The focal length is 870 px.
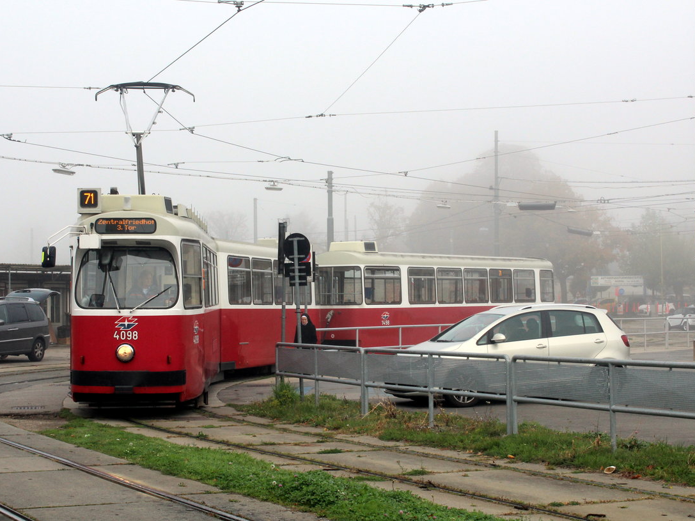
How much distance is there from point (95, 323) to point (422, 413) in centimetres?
482

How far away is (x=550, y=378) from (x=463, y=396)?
231 centimetres

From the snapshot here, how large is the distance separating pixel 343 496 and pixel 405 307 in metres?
19.0

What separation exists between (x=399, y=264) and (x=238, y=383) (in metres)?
7.96

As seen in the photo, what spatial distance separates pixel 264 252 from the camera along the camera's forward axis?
21.6 metres

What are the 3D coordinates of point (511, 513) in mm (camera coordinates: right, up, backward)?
(1254, -1933, -6625)

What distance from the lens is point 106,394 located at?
40.5 feet

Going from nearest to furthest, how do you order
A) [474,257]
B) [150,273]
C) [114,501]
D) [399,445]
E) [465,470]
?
[114,501]
[465,470]
[399,445]
[150,273]
[474,257]

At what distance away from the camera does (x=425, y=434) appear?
10.6 meters

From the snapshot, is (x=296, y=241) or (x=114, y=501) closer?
(x=114, y=501)

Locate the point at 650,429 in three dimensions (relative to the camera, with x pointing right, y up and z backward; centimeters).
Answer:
(318, -177, -910)

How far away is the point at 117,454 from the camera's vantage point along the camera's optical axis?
9446 millimetres

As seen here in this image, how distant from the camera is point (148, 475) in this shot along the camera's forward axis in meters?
8.26

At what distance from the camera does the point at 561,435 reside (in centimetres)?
966

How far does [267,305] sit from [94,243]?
878 centimetres

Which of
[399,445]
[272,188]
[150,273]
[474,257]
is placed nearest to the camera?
[399,445]

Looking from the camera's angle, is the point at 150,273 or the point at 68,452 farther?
the point at 150,273

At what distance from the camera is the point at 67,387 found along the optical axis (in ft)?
57.7

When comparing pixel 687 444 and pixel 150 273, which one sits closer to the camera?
pixel 687 444

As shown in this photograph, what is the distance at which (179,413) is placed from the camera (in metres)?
13.8

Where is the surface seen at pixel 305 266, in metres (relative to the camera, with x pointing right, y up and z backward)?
(-0.72, -0.11, -15.14)

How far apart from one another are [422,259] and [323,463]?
17.7 metres

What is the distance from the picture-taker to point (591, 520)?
21.0ft
